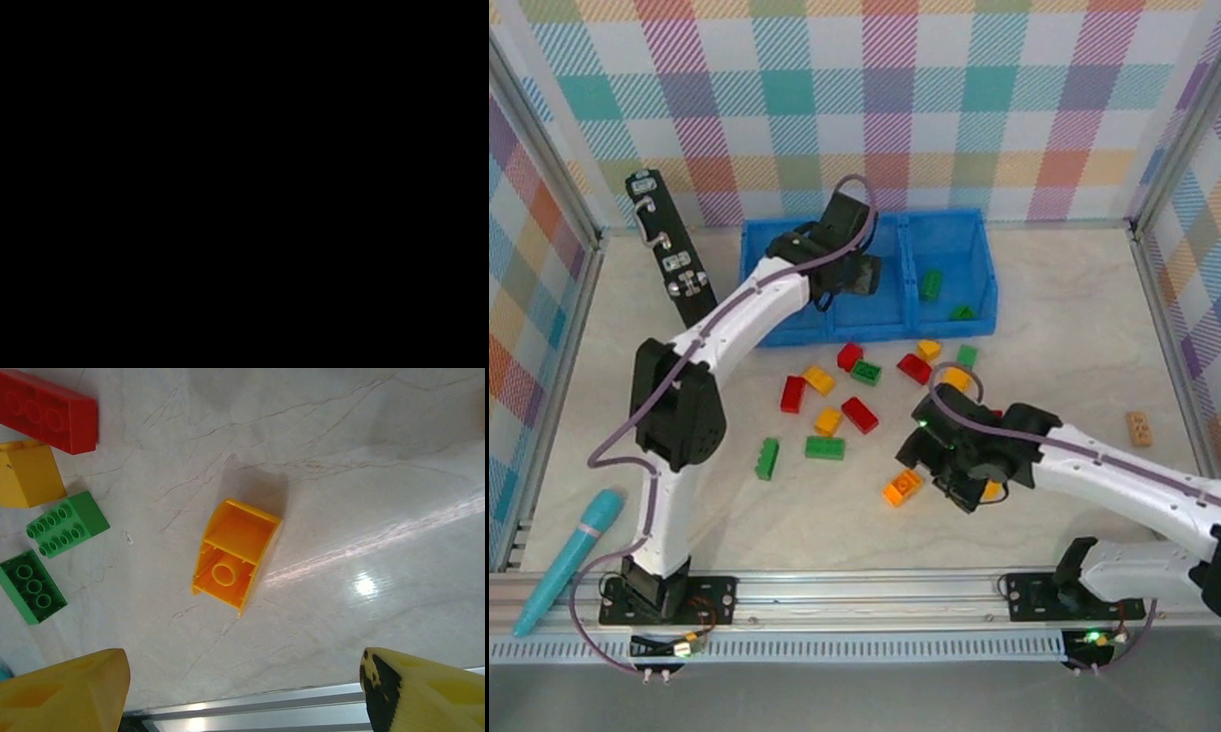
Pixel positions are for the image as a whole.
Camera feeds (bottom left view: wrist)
In the approach direction, what's the distance between the fingertips and the orange lego seen at x=236, y=554? Roughly 2.4 in.
To get the tool pointing straight at the orange lego seen at x=236, y=554, which way do I go and by how much? 0.1 in left / 0.3 in up.
